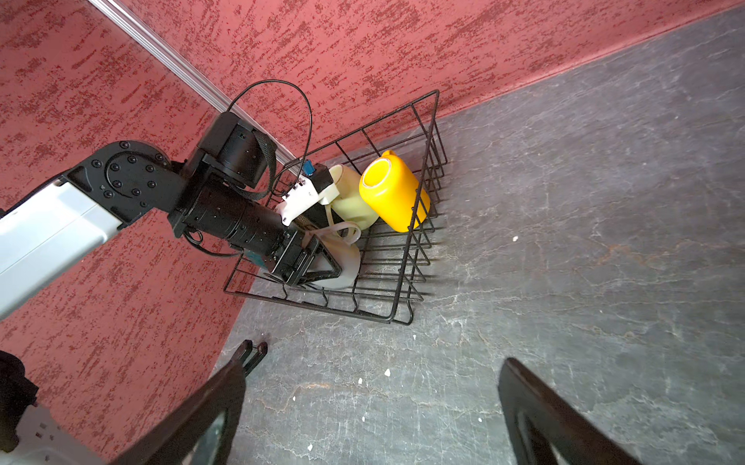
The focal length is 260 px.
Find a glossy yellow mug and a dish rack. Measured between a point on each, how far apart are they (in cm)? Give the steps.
Glossy yellow mug: pixel (389, 183), depth ≈ 36.7 cm
Dish rack: pixel (394, 254), depth ≈ 46.1 cm
Difference in the image plane ≈ 10.4 cm
Depth difference = 46.1 - 36.7 = 9.4 cm
Straight-line distance = sqrt(difference in the image plane^2 + depth difference^2) = sqrt(10.4^2 + 9.4^2) = 14.0 cm
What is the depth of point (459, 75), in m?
0.503
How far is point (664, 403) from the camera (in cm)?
20.8
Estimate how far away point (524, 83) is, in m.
0.463
